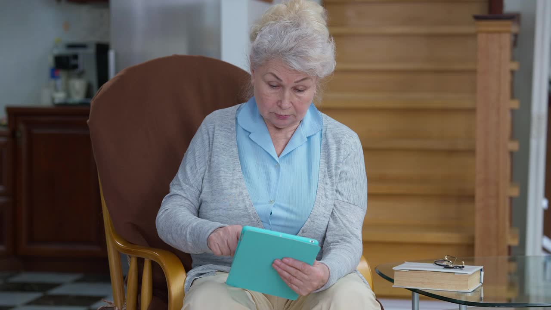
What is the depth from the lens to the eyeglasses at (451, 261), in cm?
455.2
